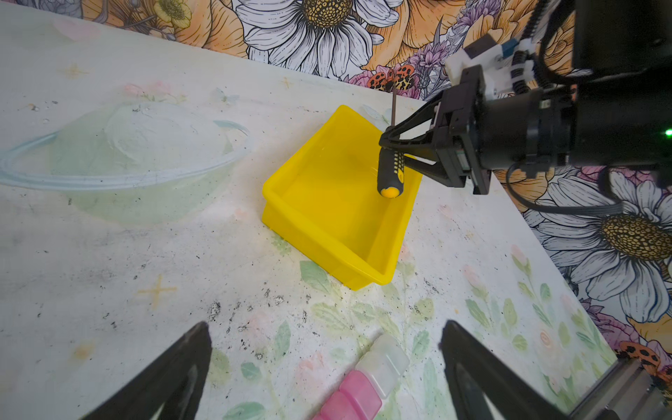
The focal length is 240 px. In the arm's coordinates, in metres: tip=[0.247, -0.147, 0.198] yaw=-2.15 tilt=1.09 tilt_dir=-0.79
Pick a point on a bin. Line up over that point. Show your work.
Bin: pixel (326, 251)
Going straight down, the gripper lands at: (262, 356)
Gap right in the image ≈ 0.046 m
Gap up in the image ≈ 0.090 m
Image right, in the arm's axes = (cos(yaw), sin(yaw)) = (cos(-2.15), sin(-2.15)) = (-0.547, -0.837)
Image up, in the arm's axes = (-sin(yaw), cos(yaw)) = (0.837, -0.547)
Move = gap right × image right + gap up × image up = 0.046 × (-0.547, -0.837) + 0.090 × (0.837, -0.547) = (0.050, -0.088) m
Goal = tip + move = (0.247, -0.147) + (0.050, -0.088) = (0.297, -0.235) m
Distance to move = √(0.050² + (-0.088)²) = 0.101 m
Lined up already (within 0.02 m)? 0.101 ≥ 0.02, so no
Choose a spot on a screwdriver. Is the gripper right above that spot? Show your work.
Screwdriver: pixel (389, 170)
Going straight down, the gripper lands at: (262, 356)
Gap right in the image ≈ 0.087 m
Gap up in the image ≈ 0.152 m
Image right, in the arm's axes = (cos(yaw), sin(yaw)) = (cos(-2.15), sin(-2.15)) = (-0.547, -0.837)
Image up, in the arm's axes = (-sin(yaw), cos(yaw)) = (0.837, -0.547)
Move = gap right × image right + gap up × image up = 0.087 × (-0.547, -0.837) + 0.152 × (0.837, -0.547) = (0.080, -0.156) m
Goal = tip + move = (0.247, -0.147) + (0.080, -0.156) = (0.327, -0.303) m
Distance to move = √(0.080² + (-0.156)²) = 0.175 m
Lined up (within 0.02 m)? 0.175 ≥ 0.02, so no
